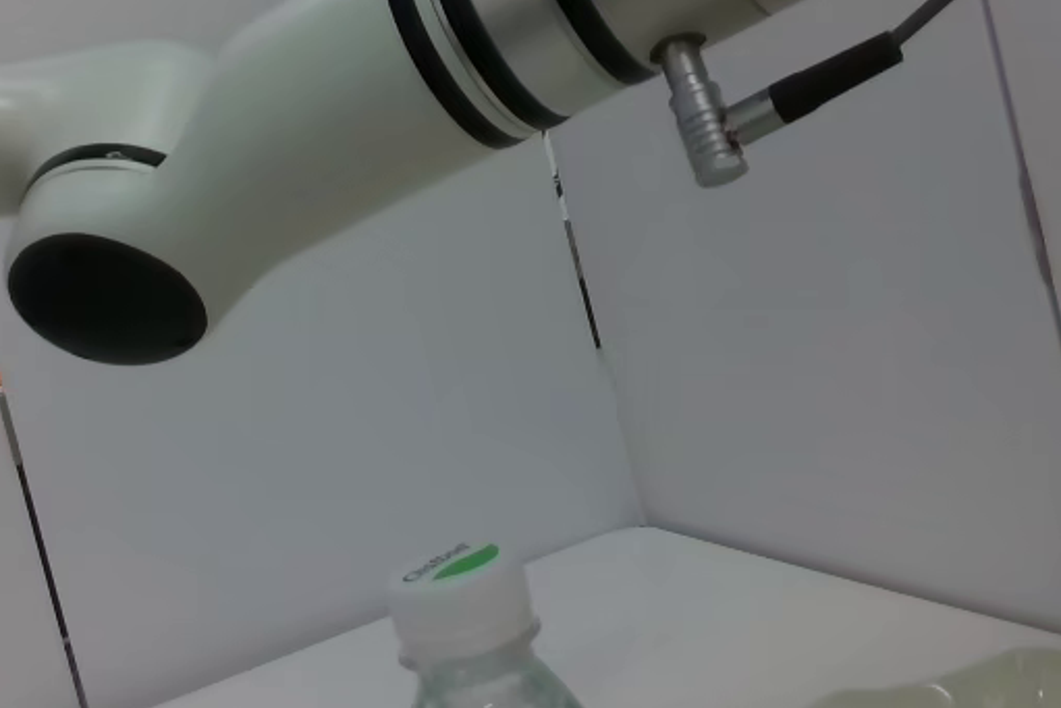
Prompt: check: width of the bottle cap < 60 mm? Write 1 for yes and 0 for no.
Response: 1

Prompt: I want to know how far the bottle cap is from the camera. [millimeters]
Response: 271

